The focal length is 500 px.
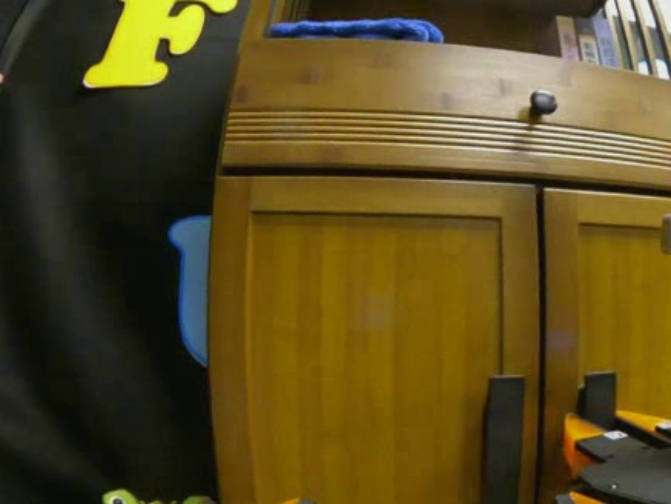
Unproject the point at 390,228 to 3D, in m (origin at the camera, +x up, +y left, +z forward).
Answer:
(0.023, -0.047, 0.415)

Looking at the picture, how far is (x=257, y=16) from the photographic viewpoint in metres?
0.482

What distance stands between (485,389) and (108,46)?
1.031 m

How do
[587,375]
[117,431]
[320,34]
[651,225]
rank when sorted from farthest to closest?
[117,431] → [320,34] → [651,225] → [587,375]

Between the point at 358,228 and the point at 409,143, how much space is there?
0.098 m

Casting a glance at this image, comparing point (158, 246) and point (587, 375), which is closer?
point (587, 375)

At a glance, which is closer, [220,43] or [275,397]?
[275,397]

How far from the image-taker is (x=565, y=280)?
39.8 cm

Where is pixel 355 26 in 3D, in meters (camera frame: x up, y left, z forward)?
(0.284, -0.012, 0.496)

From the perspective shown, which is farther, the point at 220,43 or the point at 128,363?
the point at 220,43

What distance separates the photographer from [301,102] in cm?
43.6

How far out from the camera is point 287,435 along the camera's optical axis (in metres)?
0.392

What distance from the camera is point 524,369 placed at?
15.33 inches

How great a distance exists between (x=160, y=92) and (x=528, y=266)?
82.0cm

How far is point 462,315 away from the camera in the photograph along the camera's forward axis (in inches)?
15.81

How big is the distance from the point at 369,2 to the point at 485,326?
0.806 m

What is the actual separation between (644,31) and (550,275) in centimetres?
62.1

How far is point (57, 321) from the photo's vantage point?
0.823m

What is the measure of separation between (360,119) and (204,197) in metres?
0.532

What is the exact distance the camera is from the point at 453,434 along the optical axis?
0.387m

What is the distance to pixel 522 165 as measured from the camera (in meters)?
0.416

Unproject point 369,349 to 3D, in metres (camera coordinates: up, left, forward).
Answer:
(-0.092, -0.027, 0.402)

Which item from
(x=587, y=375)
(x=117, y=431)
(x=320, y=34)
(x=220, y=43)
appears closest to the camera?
(x=587, y=375)
